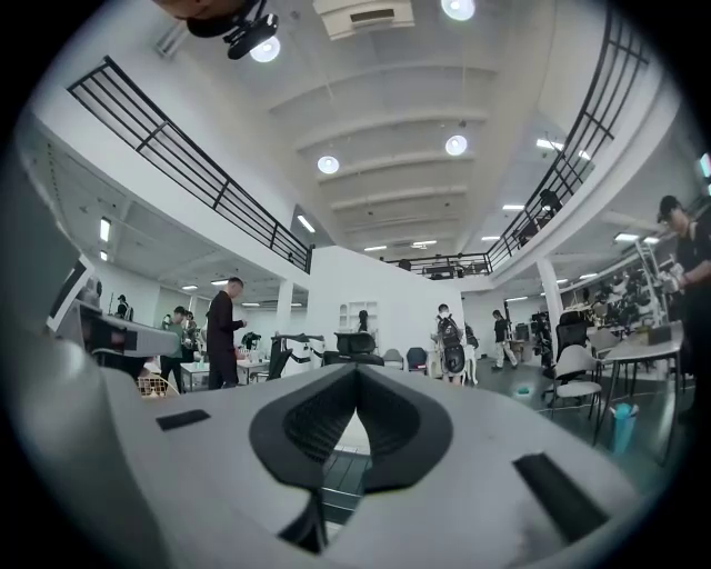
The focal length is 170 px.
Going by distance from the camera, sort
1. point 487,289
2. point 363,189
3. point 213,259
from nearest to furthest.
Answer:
point 213,259, point 487,289, point 363,189

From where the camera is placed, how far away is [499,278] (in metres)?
4.402

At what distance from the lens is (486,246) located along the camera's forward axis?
753.7 cm

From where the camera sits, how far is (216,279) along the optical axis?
174.40 inches

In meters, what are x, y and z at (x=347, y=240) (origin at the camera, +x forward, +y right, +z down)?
(8.447, -0.478, -2.023)

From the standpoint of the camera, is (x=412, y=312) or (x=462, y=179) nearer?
(x=412, y=312)

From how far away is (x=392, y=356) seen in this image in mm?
3524

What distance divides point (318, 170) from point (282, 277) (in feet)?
12.984

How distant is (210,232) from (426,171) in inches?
248.64

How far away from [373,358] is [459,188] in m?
7.056

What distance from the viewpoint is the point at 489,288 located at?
4817 millimetres

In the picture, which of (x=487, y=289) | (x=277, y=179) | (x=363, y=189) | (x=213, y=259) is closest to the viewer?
(x=213, y=259)

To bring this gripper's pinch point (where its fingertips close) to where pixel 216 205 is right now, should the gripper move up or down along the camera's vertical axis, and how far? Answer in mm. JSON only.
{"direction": "up", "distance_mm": 1334}

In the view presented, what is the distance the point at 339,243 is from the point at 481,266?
6020 mm

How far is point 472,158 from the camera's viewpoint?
13.790 ft

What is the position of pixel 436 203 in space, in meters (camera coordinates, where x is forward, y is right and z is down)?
(6.211, 3.283, -3.146)

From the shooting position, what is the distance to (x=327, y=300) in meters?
4.431

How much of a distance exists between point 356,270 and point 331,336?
5.983 feet

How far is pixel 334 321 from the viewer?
13.560 ft

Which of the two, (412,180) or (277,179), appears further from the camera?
(412,180)

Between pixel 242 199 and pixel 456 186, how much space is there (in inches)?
272.32

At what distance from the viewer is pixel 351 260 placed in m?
4.656

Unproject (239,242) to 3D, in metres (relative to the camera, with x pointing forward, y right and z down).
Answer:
(2.652, -2.124, -0.676)

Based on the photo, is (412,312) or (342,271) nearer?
(412,312)

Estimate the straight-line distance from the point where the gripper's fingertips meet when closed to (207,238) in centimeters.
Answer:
312.2

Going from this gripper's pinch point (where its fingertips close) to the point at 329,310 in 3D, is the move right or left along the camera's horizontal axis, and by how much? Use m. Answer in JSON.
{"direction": "left", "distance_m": 0.700}

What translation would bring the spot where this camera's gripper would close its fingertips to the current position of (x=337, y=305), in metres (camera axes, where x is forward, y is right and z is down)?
(4.186, -0.493, 0.595)
